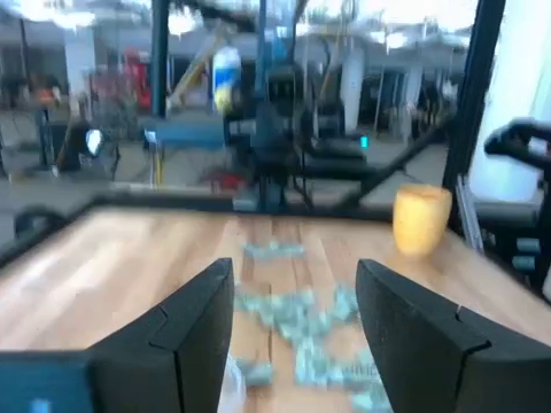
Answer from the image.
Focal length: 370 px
1. Give me the range from the camera to pixel (110, 93). Report lengths in cm. Use a full sentence.
Along the camera's viewing axis, pixel (110, 93) is 280 cm out.
2. Depth of pixel (171, 356) from the viewer (cm)? Use a full sentence.
The distance from the camera to pixel (171, 356) is 6 cm.
3. Roughly how much farther back than pixel (463, 104) is pixel (71, 75) (cm)? Use a full sentence.
Pixel (71, 75) is farther from the camera than pixel (463, 104) by 215 cm.
4. Pixel (125, 287) vs pixel (161, 218), which is nearer the lens? Use a full sentence.
Of pixel (125, 287) and pixel (161, 218), the one in front from the camera's view is pixel (125, 287).
5. Distance of pixel (241, 357) from the lens (cm)? Use a full sentence.
The depth at pixel (241, 357) is 30 cm.
6. Please give distance of pixel (125, 287) from pixel (463, 104). Report lengths in cm. Use a full sentence.
The vector from pixel (125, 287) to pixel (463, 104) has a length of 62 cm.
